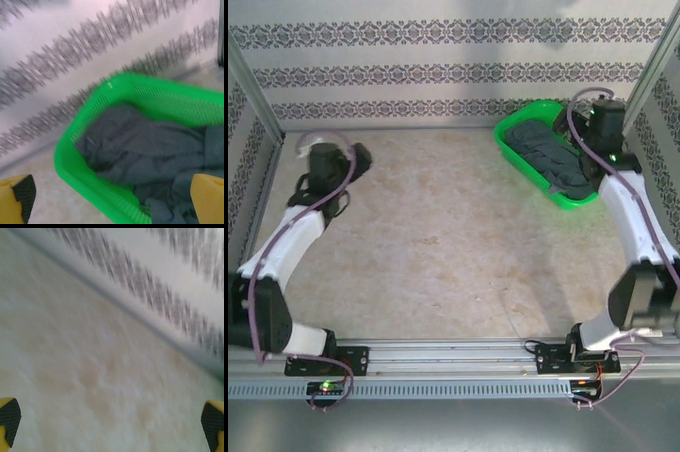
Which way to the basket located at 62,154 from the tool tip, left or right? left
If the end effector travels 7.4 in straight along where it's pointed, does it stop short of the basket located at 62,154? yes
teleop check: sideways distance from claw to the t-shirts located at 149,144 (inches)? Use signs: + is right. 3.0
